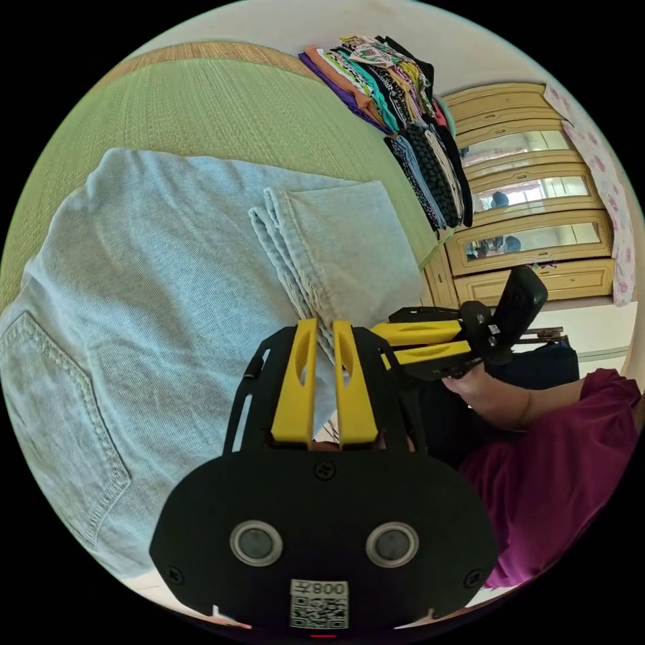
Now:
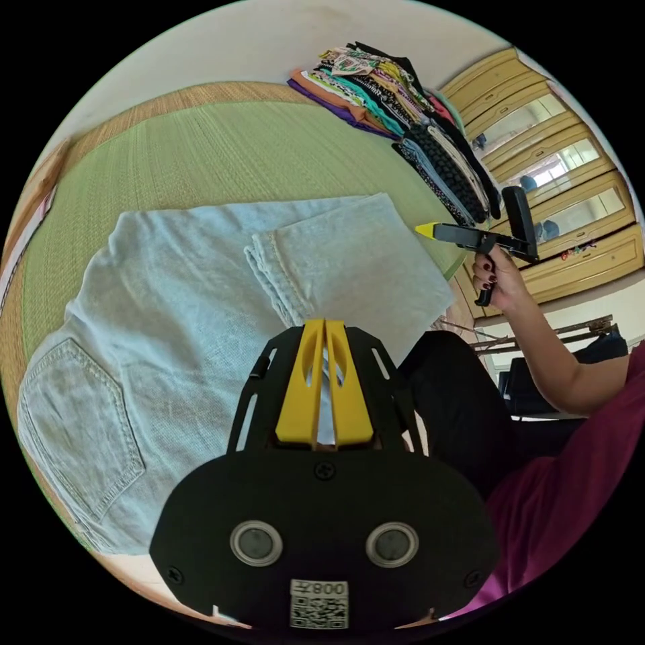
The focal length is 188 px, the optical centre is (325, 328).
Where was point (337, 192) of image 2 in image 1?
[336, 173]
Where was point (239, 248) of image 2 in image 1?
[242, 211]
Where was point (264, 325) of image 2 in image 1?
[270, 299]
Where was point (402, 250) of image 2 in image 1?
[390, 241]
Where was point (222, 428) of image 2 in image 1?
[222, 417]
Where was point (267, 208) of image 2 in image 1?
[273, 173]
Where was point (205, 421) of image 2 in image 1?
[202, 411]
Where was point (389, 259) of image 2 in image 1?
[379, 247]
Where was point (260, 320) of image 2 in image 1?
[265, 293]
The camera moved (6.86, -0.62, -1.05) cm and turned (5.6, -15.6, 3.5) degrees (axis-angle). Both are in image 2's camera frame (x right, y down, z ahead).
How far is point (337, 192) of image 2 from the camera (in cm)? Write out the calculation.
Match in image 1: (336, 173)
Lens distortion: too large to triangulate
Depth by eye ≈ 35.7 cm
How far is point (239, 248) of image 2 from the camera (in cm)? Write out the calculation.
Match in image 1: (242, 211)
Lens distortion: too large to triangulate
Depth by eye ≈ 23.8 cm
